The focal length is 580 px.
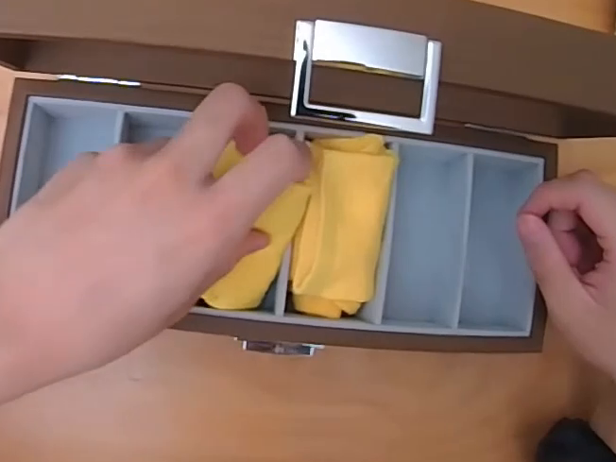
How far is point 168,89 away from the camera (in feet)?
0.933

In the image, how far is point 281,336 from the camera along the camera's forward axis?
11.74 inches

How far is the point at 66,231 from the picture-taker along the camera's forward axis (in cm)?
19.5

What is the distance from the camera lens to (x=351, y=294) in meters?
0.302

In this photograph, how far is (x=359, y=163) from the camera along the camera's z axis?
284mm

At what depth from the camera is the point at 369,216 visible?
0.291 metres

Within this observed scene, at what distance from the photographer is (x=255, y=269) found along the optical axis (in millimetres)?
291
